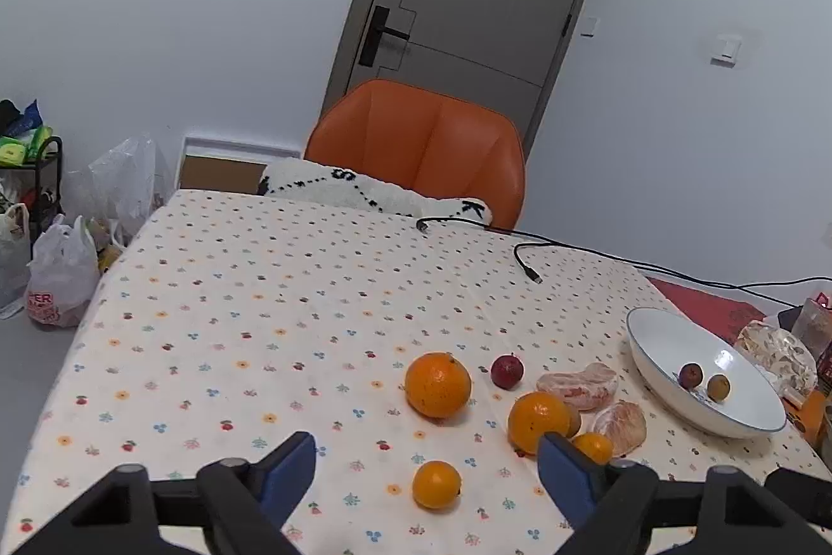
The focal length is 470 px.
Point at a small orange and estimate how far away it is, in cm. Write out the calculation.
Location: (436, 483)
Opposite edges: (413, 480), (460, 492)
Size in pixels = √((460 - 413)² + (492 - 480)²) = 49 px
Physical size ≈ 2.5 cm
Distance = focal length × physical size / size in pixels = 470 × 2.5 / 49 = 24.0 cm
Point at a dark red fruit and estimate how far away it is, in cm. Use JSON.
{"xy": [507, 372], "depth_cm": 34.6}
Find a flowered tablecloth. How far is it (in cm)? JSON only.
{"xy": [231, 310], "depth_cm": 32.9}
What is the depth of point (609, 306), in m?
0.572
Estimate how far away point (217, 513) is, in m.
0.075
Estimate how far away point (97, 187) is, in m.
1.213
